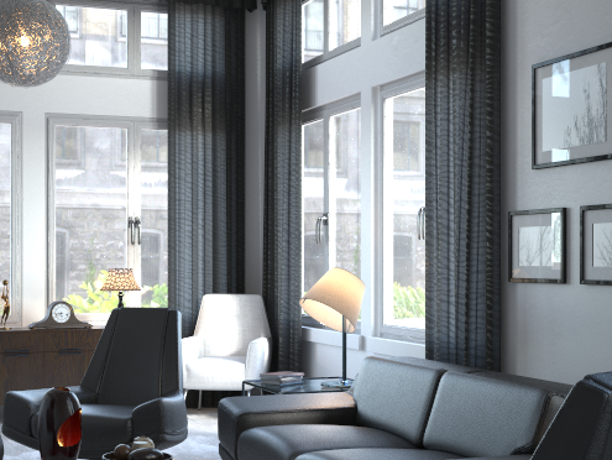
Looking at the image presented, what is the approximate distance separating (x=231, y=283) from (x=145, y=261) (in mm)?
642

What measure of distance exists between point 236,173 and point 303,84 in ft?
2.96

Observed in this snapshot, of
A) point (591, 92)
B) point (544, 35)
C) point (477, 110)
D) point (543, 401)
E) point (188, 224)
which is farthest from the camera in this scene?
point (188, 224)

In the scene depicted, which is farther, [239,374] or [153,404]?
[239,374]

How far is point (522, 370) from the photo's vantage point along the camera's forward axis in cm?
501

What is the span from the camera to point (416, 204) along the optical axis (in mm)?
6116

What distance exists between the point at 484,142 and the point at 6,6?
8.68 feet

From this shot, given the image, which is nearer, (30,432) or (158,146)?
(30,432)

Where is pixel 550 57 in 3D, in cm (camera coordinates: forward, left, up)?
(485, -107, 75)

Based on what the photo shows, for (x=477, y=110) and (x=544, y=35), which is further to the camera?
(x=477, y=110)

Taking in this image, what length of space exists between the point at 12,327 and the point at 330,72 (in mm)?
2742

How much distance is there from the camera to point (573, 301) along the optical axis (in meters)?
4.67

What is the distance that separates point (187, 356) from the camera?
7248 mm

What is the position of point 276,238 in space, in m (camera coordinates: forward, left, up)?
(7.71, 0.21, -0.06)

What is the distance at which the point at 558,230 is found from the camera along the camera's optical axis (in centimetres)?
475

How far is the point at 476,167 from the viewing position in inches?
206

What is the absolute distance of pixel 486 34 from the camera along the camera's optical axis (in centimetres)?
520

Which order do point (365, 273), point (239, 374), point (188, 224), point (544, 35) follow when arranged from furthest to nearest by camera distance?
point (188, 224)
point (239, 374)
point (365, 273)
point (544, 35)

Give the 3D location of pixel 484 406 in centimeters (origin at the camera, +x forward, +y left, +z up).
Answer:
(398, -64, -64)

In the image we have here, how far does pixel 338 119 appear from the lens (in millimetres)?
7129

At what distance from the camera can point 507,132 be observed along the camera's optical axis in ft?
16.9

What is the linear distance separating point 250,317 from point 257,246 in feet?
2.23

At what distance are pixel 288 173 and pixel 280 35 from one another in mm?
1006
